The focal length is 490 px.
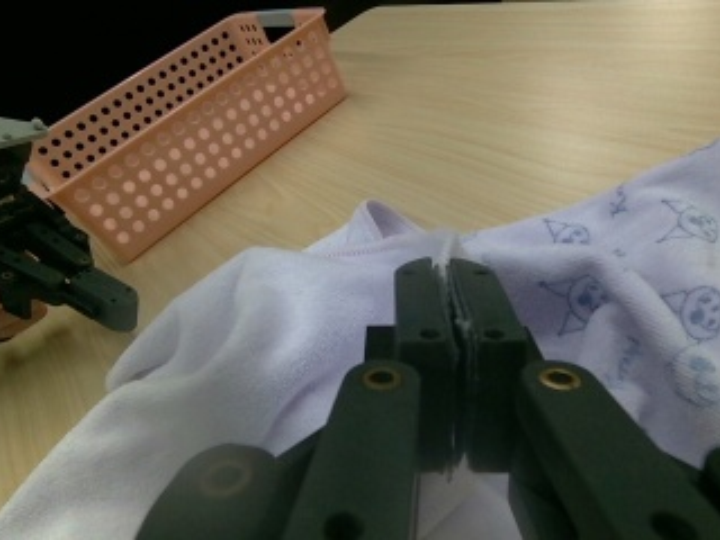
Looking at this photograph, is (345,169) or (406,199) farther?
(345,169)

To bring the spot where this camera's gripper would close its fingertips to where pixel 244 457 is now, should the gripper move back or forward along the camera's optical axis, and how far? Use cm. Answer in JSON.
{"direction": "back", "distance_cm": 5.3}

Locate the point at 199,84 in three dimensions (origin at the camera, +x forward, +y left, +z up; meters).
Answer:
(0.602, 0.192, 0.223)

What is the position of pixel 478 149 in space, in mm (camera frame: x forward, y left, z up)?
(346, -85, 87)

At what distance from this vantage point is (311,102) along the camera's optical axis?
0.476 m

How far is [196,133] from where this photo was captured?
424mm

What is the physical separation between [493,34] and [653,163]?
0.272m

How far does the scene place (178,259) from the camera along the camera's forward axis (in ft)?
1.323

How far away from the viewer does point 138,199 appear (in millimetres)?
416

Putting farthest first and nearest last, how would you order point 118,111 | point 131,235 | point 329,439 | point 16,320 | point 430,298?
point 118,111 > point 131,235 > point 16,320 > point 430,298 > point 329,439

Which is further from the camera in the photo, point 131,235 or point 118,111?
point 118,111

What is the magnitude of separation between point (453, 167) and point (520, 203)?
0.231 ft

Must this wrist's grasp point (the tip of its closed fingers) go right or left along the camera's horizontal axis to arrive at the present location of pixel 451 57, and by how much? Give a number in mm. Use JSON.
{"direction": "right", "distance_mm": 73}

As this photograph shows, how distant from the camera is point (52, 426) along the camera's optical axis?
1.047 ft

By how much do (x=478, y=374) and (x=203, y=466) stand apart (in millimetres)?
42

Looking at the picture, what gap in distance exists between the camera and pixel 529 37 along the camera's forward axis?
17.38 inches

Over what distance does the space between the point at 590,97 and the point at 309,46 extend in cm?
25.4

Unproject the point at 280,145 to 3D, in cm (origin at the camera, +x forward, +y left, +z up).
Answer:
(47.2, 7.5, 11.9)

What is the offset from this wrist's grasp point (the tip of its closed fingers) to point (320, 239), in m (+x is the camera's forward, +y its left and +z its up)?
(0.202, 0.042, 0.026)

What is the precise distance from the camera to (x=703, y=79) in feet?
0.985

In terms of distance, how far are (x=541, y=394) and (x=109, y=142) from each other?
608 mm

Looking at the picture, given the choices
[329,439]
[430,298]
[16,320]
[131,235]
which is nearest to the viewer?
[329,439]

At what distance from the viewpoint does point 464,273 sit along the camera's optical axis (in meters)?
0.105

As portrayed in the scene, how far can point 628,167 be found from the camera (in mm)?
273

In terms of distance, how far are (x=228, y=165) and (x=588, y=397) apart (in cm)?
43.0

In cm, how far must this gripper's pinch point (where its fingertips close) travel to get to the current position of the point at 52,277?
27.1

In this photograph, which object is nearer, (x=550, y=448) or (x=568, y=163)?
(x=550, y=448)
